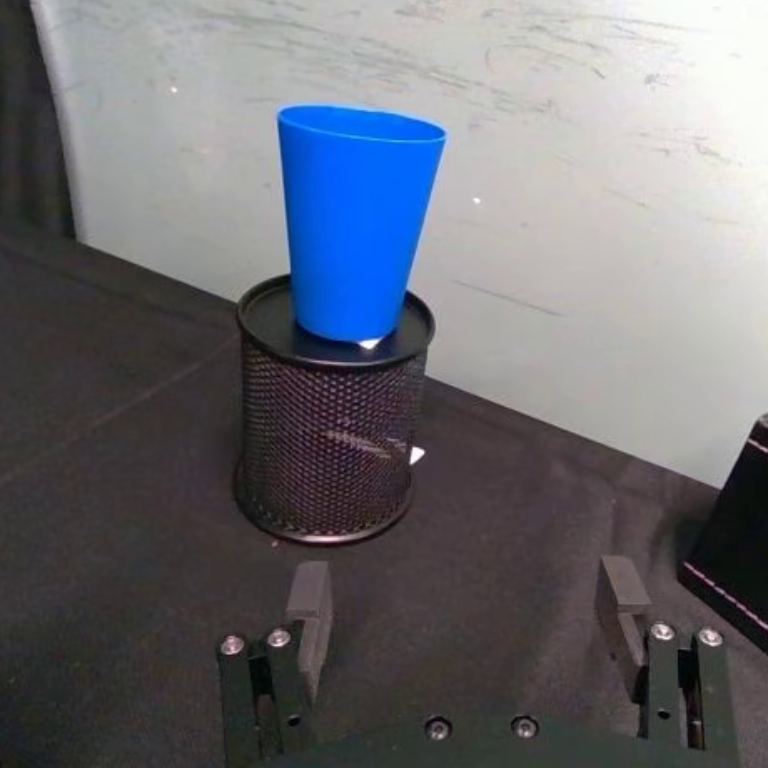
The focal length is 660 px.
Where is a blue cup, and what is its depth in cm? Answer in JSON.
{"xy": [359, 167], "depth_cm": 22.1}
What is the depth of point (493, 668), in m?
0.254
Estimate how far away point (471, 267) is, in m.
0.678
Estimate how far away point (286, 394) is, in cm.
25.6
